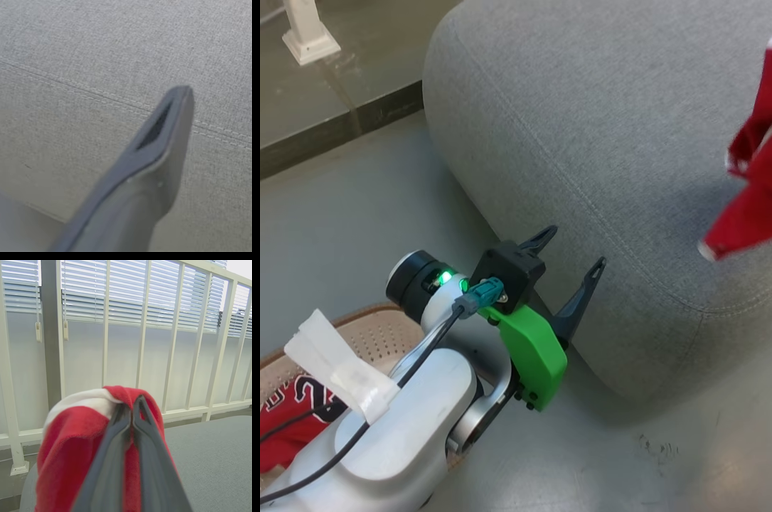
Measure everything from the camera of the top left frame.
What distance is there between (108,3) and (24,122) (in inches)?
5.32

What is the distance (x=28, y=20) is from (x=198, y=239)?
261 mm

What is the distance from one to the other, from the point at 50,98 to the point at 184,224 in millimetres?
160

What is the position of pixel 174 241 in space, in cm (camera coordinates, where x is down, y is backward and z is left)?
(10.7, -38.7, -4.5)

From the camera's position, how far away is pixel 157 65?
338 millimetres

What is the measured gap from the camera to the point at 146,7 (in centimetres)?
37.9

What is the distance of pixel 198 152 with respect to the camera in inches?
12.15

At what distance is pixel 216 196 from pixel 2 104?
8.80 inches

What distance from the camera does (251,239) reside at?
31.5cm

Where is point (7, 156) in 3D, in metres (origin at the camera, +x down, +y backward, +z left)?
(0.028, -0.465, 0.115)

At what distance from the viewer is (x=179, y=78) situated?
1.067 feet

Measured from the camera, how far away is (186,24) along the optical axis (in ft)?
1.154

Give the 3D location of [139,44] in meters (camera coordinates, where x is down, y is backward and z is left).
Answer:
(-0.072, -0.356, -0.010)

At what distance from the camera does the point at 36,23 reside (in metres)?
0.411

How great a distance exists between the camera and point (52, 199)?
47.6 centimetres

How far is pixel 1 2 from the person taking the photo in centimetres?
44.4
